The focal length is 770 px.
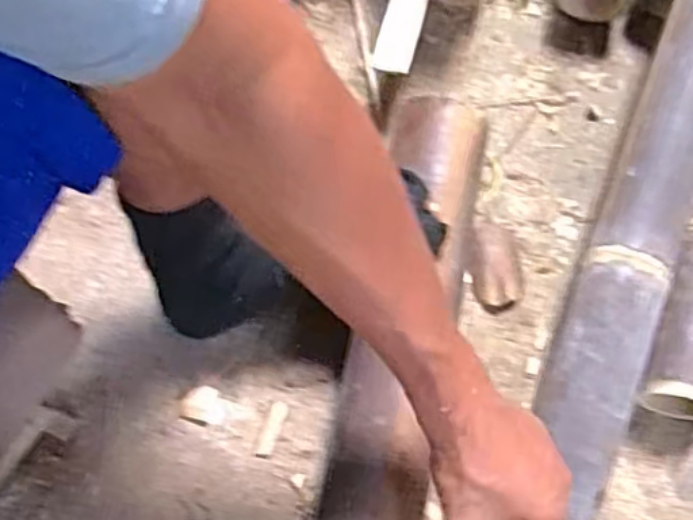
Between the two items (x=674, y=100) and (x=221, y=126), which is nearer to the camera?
(x=221, y=126)

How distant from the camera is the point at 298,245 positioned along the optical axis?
37.8 cm

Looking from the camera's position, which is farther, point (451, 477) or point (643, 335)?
point (643, 335)

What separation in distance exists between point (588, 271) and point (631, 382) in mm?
94

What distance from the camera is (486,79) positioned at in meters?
0.756

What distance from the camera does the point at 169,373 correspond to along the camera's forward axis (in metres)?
0.655

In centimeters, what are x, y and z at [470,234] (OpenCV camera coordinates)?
(10.9, -1.9, 67.0)

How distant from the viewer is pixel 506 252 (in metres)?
0.673

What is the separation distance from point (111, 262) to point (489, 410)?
0.395 metres

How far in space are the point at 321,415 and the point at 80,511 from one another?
21.3 cm

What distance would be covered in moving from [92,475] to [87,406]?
0.058 metres

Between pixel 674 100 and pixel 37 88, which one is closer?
pixel 37 88

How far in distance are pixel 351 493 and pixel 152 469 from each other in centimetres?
19.2

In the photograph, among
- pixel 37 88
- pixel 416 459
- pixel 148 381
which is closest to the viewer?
pixel 37 88

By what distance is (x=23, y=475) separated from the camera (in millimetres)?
634

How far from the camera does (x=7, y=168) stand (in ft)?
1.452

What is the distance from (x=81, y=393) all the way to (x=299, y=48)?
430mm

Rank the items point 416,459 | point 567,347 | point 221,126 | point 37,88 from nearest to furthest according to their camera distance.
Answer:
point 221,126
point 37,88
point 416,459
point 567,347

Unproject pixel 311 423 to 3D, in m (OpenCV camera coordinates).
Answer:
(-0.029, 0.142, 0.650)

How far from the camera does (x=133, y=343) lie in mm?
667

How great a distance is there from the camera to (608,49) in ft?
2.482

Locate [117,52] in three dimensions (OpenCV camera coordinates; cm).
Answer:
(-7.6, -6.7, 27.4)

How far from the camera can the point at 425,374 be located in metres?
0.412
